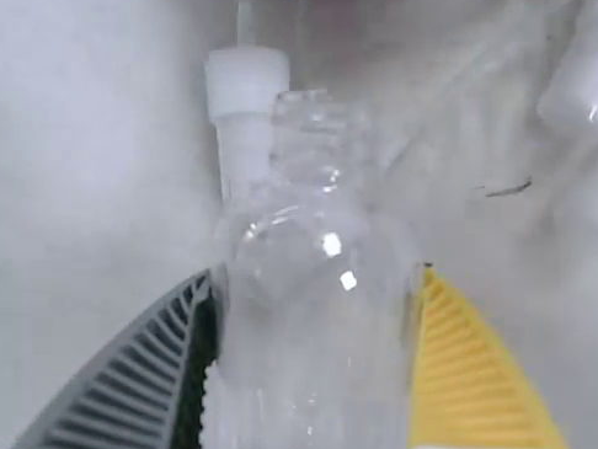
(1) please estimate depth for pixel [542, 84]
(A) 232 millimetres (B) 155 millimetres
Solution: B
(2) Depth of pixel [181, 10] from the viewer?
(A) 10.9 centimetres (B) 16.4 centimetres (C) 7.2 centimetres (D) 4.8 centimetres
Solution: B
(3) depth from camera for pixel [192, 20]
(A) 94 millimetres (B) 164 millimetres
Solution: B
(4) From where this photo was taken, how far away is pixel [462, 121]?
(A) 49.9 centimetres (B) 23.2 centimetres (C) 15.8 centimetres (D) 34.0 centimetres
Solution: C
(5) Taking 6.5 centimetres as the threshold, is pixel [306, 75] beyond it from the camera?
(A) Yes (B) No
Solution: A
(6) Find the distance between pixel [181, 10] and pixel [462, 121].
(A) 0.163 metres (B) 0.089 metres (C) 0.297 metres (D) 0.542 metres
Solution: B
